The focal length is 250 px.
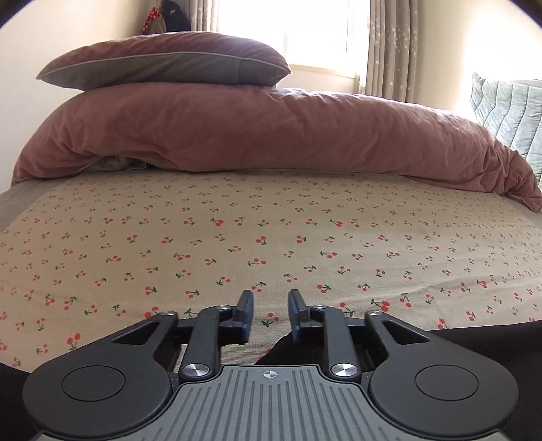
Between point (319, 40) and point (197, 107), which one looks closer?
point (197, 107)

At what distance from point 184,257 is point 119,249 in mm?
81

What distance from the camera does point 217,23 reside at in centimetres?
164.8

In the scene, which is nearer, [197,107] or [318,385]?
[318,385]

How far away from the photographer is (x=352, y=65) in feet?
6.241

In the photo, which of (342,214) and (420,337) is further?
(342,214)

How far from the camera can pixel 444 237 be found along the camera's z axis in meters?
0.322

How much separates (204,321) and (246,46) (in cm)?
54.6

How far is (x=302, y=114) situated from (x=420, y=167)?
317mm

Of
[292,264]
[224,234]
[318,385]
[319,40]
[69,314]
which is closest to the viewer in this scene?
[318,385]

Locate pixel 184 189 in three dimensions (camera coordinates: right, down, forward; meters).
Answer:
(-0.144, -0.074, 0.390)

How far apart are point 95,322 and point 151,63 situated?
54.8cm

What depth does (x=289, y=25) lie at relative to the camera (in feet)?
5.684

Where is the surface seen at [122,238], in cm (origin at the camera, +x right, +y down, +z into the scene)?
(-18.1, 0.4, 26.8)

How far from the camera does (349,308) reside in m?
0.204

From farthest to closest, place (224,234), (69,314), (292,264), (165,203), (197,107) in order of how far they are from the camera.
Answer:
(197,107), (165,203), (224,234), (292,264), (69,314)

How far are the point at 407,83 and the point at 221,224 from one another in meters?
2.607

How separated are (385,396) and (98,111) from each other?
0.588m

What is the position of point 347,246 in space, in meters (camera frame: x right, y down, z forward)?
(0.087, 0.014, 0.286)

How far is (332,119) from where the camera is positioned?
443mm

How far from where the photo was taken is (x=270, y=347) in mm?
169

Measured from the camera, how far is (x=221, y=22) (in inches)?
65.23

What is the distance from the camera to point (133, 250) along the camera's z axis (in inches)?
9.87
